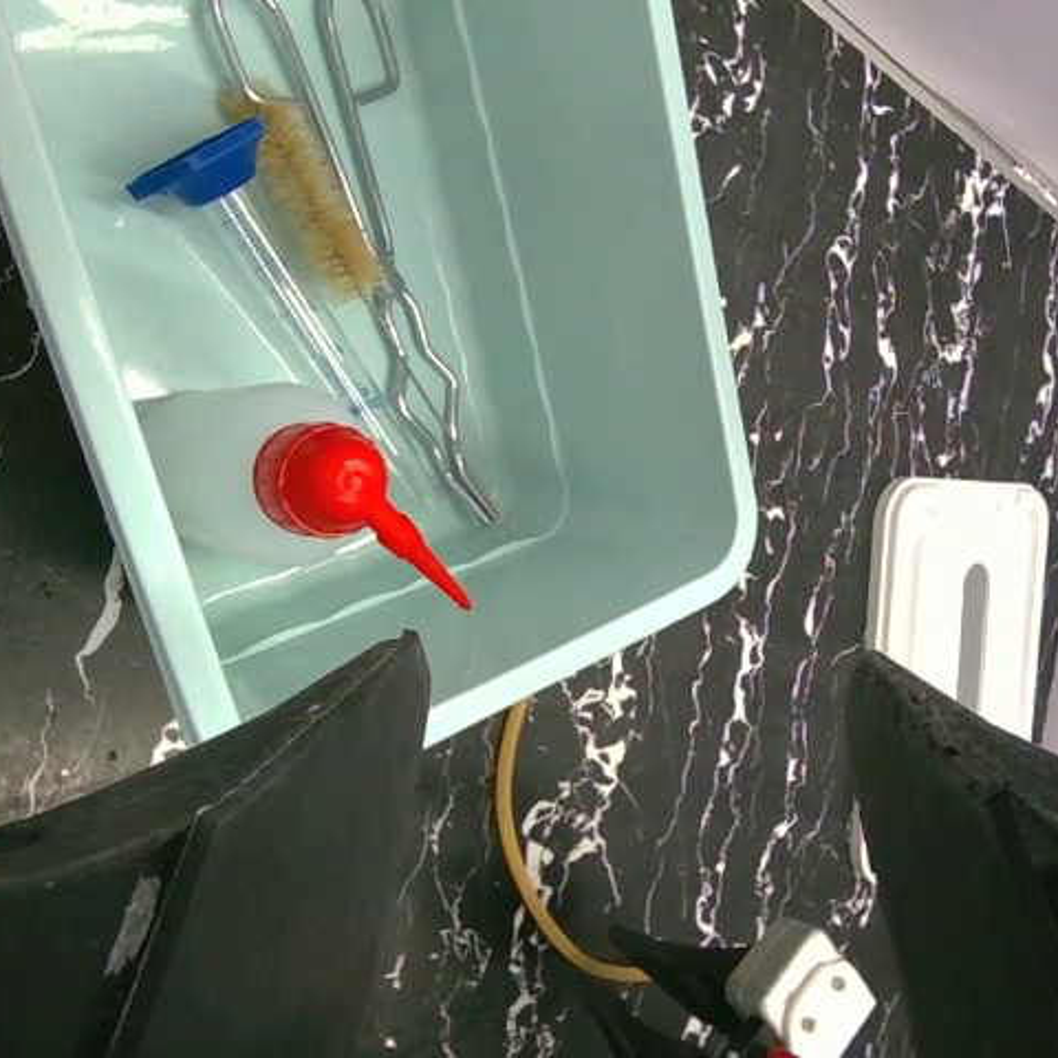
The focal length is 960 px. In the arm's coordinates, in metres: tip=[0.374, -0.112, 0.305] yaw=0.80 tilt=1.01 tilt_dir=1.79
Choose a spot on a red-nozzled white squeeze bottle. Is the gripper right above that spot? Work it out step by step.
Red-nozzled white squeeze bottle: at (318, 477)
Spot straight below the gripper: (229, 551)
Error right in the picture: about 0.008 m
Error up in the picture: about 0.025 m
Picture right, in the arm's axes = (cos(yaw), sin(yaw)) = (cos(0.80), sin(0.80)) = (0.697, 0.717)
Picture up, in the arm's axes = (-sin(yaw), cos(yaw)) = (-0.717, 0.697)
Move = error right * picture right + error up * picture up = 0.008 * (0.697, 0.717) + 0.025 * (-0.717, 0.697) = (-0.012, 0.023) m
Target = tip + move = (0.374, -0.112) + (-0.012, 0.023) = (0.362, -0.089) m
Length of the move = sqrt((-0.012)^2 + 0.023^2) = 0.026 m
Lined up (within 0.02 m)? 0.026 >= 0.02, so no
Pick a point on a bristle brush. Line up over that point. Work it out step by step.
Bristle brush: at (311, 190)
Spot straight below the gripper: (229, 551)
Error right in the picture: about 0.059 m
Error up in the picture: about 0.134 m
Picture right, in the arm's axes = (cos(yaw), sin(yaw)) = (cos(0.80), sin(0.80)) = (0.697, 0.717)
Picture up, in the arm's axes = (-sin(yaw), cos(yaw)) = (-0.717, 0.697)
Move = error right * picture right + error up * picture up = 0.059 * (0.697, 0.717) + 0.134 * (-0.717, 0.697) = (-0.055, 0.136) m
Target = tip + move = (0.374, -0.112) + (-0.055, 0.136) = (0.319, 0.024) m
Length of the move = sqrt((-0.055)^2 + 0.136^2) = 0.147 m
Lined up before the move (within 0.02 m)? 0.147 >= 0.02, so no
